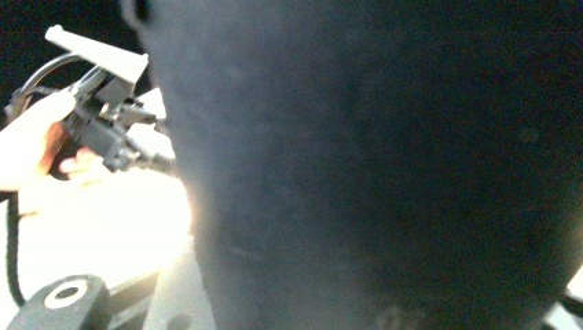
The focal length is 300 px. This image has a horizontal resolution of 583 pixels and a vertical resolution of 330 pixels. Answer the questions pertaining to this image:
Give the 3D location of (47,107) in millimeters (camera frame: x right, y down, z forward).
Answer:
(-220, -51, 268)

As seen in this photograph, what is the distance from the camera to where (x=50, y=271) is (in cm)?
28.3

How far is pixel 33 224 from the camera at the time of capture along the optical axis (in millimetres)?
334

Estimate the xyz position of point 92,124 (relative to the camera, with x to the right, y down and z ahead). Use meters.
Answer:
(-0.192, -0.039, 0.288)

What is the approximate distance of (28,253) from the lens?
1.000 feet

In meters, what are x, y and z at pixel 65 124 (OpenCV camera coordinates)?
(-0.215, -0.038, 0.282)

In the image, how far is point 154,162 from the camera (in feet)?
1.044

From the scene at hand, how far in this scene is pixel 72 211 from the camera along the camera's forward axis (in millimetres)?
341

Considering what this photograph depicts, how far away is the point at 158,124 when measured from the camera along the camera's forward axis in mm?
383

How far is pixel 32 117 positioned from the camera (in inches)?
10.37

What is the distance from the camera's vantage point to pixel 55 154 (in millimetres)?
288

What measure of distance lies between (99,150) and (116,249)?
9.8 cm

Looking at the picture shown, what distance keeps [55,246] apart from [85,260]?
1.91 inches

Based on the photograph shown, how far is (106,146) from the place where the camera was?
29.0 cm
